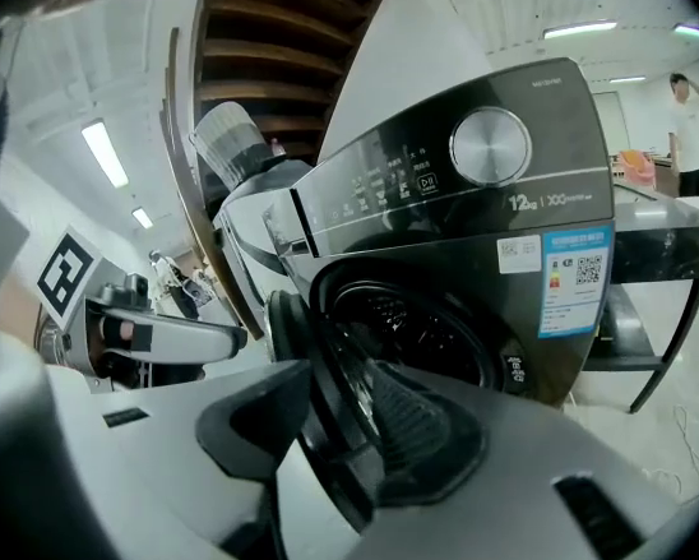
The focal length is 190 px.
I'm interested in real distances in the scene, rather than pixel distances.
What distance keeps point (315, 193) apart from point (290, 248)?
171mm

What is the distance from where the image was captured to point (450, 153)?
134mm

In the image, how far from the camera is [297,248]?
1.247ft

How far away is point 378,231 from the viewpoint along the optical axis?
22.9 centimetres

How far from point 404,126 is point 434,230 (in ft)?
0.352

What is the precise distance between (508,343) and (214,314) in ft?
14.787

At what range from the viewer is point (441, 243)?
18.5cm

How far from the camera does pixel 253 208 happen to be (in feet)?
2.358

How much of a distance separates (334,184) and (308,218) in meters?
0.092

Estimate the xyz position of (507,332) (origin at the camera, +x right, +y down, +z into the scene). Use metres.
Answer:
(0.174, 0.060, 0.177)

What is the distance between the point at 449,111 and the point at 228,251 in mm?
1150

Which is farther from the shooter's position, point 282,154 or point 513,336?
point 282,154

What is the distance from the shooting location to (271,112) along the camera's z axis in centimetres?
122.4

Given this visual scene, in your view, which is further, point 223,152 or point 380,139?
point 223,152

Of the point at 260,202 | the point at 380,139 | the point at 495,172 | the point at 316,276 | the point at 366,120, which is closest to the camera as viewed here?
the point at 495,172

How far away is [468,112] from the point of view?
109 mm

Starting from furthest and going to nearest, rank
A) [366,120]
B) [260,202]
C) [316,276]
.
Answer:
[366,120], [260,202], [316,276]

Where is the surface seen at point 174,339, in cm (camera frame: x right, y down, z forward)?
(-12.2, 4.4, 10.5)

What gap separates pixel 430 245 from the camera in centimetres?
19.4

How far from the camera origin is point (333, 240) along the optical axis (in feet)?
0.959

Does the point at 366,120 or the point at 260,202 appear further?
the point at 366,120

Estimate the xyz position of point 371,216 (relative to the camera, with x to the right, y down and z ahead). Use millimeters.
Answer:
(27, -77, 225)

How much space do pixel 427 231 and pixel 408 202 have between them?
3.7 centimetres
